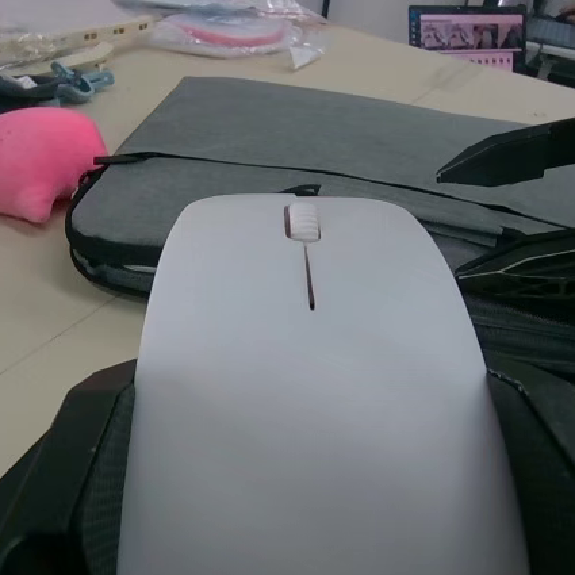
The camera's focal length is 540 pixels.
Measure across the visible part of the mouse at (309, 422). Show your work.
True size ≈ 5.4 cm
Edge pixels: (131, 422), (497, 422)
Size in pixels = 497 - 131 = 366 px
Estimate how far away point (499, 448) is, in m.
0.078
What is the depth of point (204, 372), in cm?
8.0
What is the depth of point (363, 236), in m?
0.107
